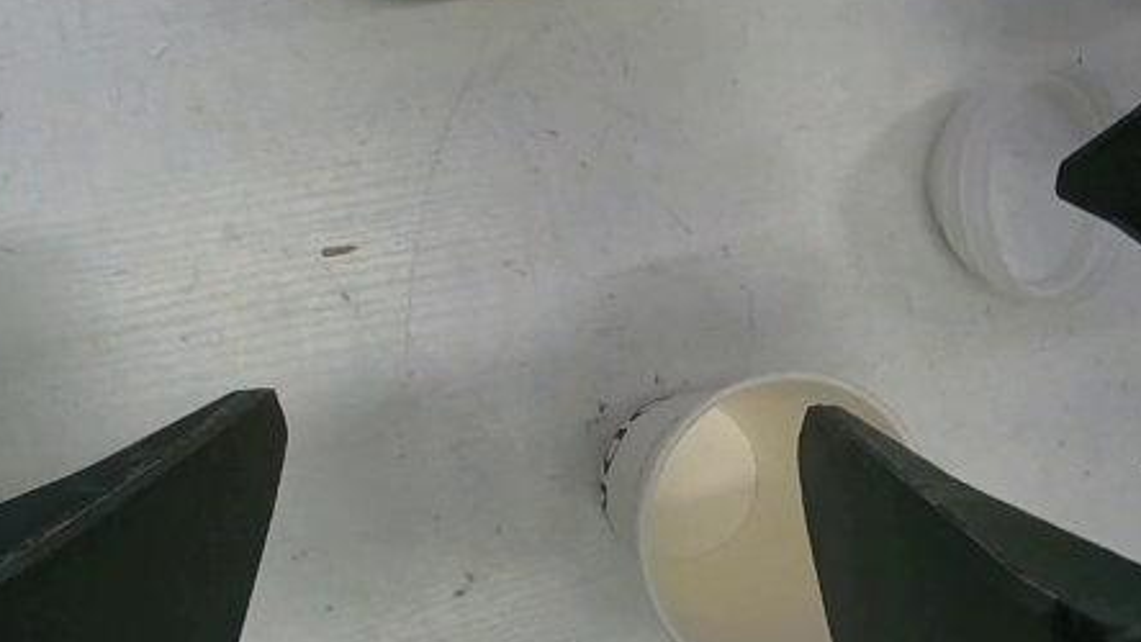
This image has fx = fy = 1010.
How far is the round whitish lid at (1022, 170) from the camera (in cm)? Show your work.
Physical span ≈ 9.0 cm
Endpoints: (1022, 83), (1022, 299)
Span in pixels = 299 - 83 = 216 px
Depth = focal length × physical span / span in pixels = 1010 × 9.0 / 216 = 42.1 cm
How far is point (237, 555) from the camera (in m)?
0.133
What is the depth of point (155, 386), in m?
0.352
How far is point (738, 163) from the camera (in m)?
0.396
